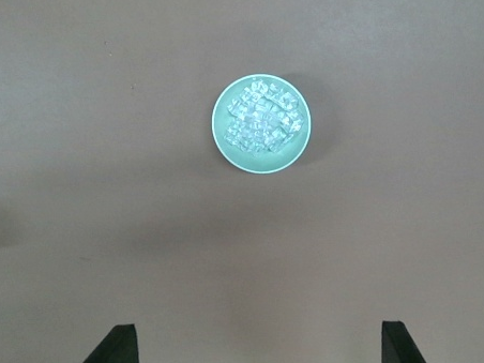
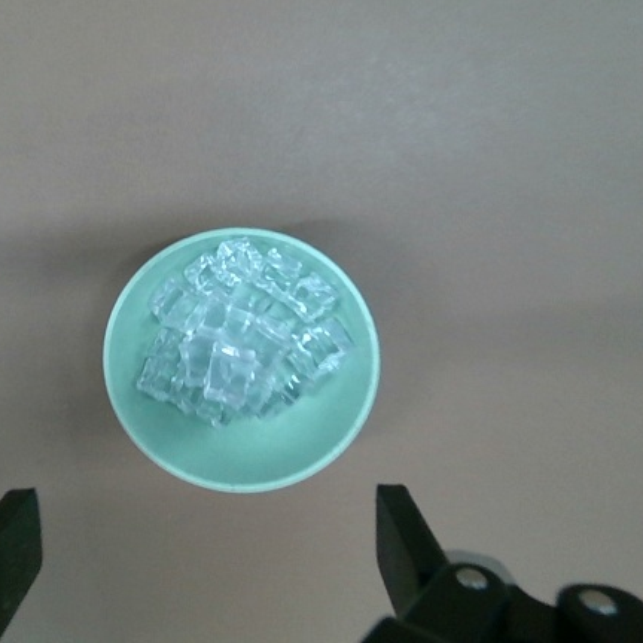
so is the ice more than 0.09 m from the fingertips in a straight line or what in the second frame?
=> yes
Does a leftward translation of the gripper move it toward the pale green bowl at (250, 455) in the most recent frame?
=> no
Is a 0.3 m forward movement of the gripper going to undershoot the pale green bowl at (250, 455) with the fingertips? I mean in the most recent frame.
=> no
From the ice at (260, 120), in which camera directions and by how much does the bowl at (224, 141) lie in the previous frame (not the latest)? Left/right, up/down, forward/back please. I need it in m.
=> 0.051 to the left, 0.030 down, 0.000 back
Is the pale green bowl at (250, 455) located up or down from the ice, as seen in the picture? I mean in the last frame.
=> down
